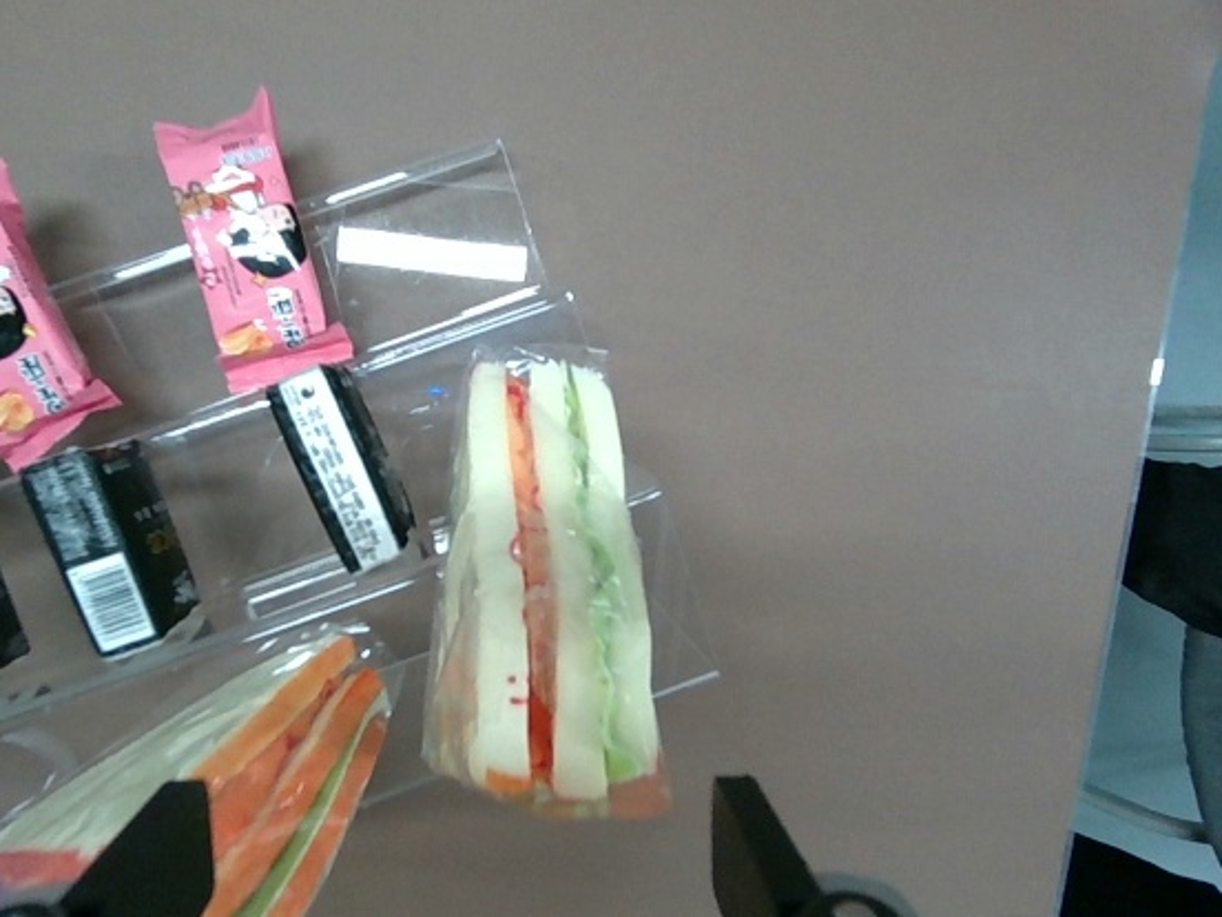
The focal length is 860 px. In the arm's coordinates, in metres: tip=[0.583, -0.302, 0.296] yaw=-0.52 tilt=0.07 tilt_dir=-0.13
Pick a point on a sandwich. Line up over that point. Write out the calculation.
Sandwich: pixel (545, 592)
Going straight down, the gripper lands at: (469, 686)
Gap right in the picture ≈ 0.021 m
Gap up in the picture ≈ 0.018 m
Picture right, in the arm's axes = (cos(yaw), sin(yaw)) = (cos(-0.52), sin(-0.52)) = (0.868, -0.497)
Picture up, in the arm's axes = (-sin(yaw), cos(yaw)) = (0.497, 0.868)
Move = gap right × picture right + gap up × picture up = 0.021 × (0.868, -0.497) + 0.018 × (0.497, 0.868) = (0.027, 0.005) m
New position = tip + move = (0.583, -0.302) + (0.027, 0.005) = (0.610, -0.297) m
Distance to move = √(0.027² + 0.005²) = 0.027 m
Lined up already (within 0.02 m)? 0.027 ≥ 0.02, so no
